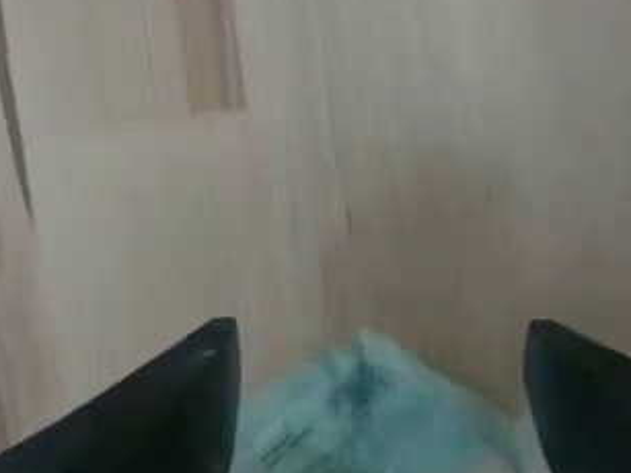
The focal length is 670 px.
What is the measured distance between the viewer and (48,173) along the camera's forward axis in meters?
0.12

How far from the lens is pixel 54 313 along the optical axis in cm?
12.5

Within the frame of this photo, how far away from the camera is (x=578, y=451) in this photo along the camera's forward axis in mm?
88

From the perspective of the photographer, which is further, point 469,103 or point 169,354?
point 469,103

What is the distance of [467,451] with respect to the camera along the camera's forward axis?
0.12m

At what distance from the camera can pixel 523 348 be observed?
11.4cm

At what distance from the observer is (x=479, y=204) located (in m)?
0.11

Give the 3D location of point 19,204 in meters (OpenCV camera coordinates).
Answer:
(-0.055, -0.006, 0.125)

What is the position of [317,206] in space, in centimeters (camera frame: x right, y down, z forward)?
(0.0, -0.5, 11.8)

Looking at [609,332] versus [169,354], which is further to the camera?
[609,332]

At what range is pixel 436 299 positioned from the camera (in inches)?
4.56

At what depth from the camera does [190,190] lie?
4.74 inches

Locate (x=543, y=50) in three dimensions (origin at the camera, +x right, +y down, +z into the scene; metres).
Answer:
(0.039, -0.032, 0.112)

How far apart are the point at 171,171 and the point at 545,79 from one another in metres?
0.07

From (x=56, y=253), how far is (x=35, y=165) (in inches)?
0.66

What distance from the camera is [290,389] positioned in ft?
0.39

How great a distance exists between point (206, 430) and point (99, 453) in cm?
2.3

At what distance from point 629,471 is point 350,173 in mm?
63

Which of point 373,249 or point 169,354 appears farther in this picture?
point 373,249

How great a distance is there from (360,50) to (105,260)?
6.0 centimetres

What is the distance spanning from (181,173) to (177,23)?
0.03 m
